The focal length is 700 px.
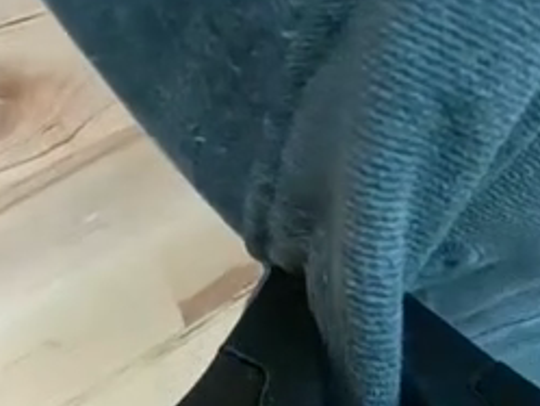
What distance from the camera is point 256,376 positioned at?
0.228ft

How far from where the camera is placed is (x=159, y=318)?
262mm

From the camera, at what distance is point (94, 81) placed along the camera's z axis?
0.205 m

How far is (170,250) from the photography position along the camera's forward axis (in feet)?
0.822

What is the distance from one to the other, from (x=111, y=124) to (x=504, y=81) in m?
0.154

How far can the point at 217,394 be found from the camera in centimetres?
6.6

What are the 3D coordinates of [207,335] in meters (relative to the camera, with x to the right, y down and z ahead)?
(-0.025, 0.052, 0.282)

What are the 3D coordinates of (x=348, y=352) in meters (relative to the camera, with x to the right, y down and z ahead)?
(0.009, 0.016, 0.077)

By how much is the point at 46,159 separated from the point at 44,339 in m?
0.065

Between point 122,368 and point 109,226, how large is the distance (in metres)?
0.061

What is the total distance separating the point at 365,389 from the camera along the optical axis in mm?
75

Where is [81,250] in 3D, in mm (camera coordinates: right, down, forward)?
(-60, 15, 228)

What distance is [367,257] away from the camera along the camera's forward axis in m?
0.079

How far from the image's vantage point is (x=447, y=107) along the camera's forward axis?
81mm

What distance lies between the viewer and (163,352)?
271mm
